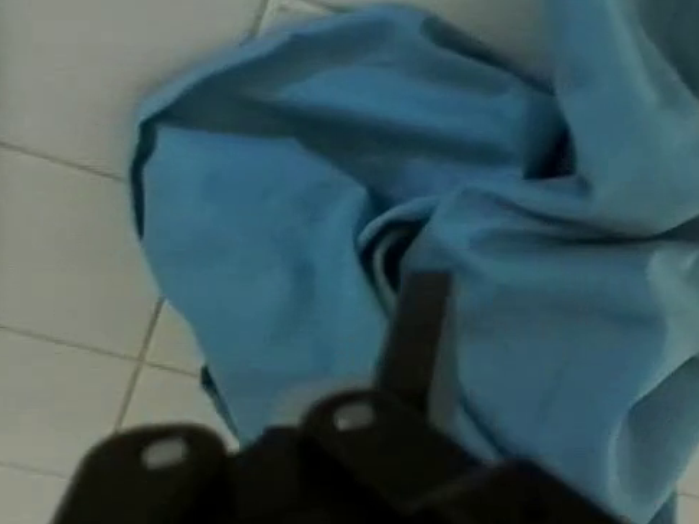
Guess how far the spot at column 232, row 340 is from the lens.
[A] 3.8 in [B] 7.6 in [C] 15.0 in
[C]
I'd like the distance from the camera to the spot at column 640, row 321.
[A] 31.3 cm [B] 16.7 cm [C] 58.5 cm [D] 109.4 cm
[A]
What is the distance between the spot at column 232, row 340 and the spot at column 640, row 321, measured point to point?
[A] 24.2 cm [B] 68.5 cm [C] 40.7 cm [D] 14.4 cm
[D]
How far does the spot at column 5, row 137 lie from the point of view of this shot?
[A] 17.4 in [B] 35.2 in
[A]
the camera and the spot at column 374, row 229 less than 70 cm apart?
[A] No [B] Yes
[B]
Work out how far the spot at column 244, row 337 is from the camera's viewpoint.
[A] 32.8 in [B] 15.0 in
[B]
